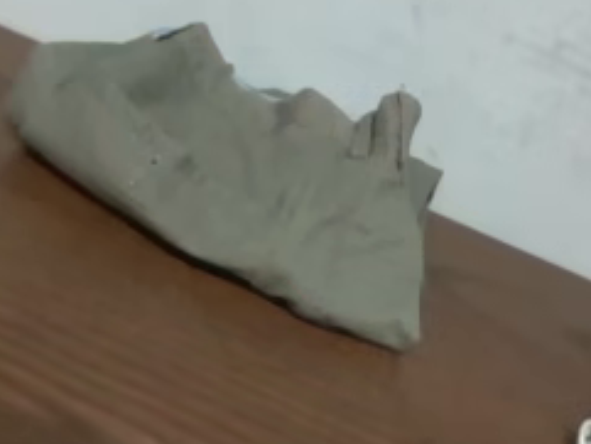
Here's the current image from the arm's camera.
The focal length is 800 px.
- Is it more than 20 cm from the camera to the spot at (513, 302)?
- yes
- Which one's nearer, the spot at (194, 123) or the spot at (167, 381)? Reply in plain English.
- Of the spot at (194, 123) and the spot at (167, 381), the lower depth value goes to the spot at (167, 381).
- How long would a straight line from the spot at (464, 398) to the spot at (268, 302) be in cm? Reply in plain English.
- The vector from the spot at (464, 398) to the spot at (268, 302) has a length of 12.1 cm.
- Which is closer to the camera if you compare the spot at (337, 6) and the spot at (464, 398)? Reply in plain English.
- In this photo, of the spot at (337, 6) and the spot at (464, 398), the one closer to the camera is the spot at (464, 398).
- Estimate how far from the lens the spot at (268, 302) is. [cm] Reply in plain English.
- As far as I can tell, the spot at (268, 302) is 44.5 cm from the camera.
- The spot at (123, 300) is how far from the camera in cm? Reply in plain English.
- The camera depth at the spot at (123, 300) is 40.2 cm.
